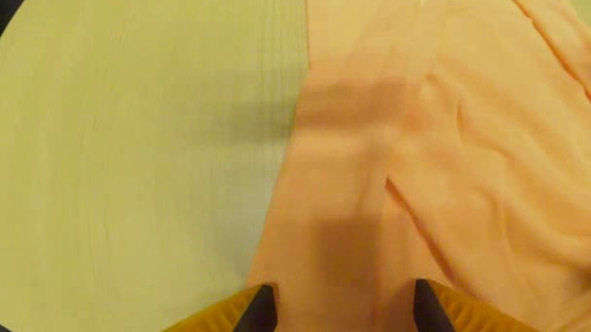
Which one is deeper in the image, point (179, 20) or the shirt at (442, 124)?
Point (179, 20).

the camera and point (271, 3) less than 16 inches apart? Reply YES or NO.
YES.

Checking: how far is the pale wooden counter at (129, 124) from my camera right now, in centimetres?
Approximately 18.8 centimetres.

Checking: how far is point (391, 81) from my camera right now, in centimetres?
Approximately 16.6 centimetres.

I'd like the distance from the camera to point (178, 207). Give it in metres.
Approximately 0.169 metres.

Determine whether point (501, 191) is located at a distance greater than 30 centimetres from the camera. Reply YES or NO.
NO.

